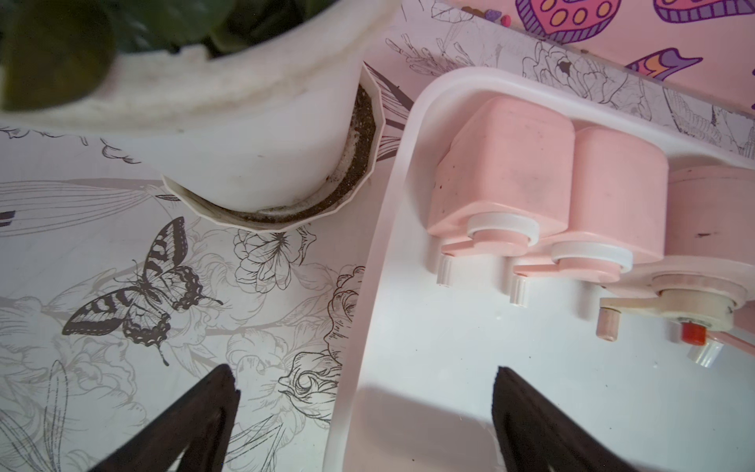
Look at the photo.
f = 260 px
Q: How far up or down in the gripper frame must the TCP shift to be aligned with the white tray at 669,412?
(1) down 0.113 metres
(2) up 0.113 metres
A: 1
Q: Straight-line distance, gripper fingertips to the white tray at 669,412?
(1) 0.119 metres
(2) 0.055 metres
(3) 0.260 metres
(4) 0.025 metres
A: 3
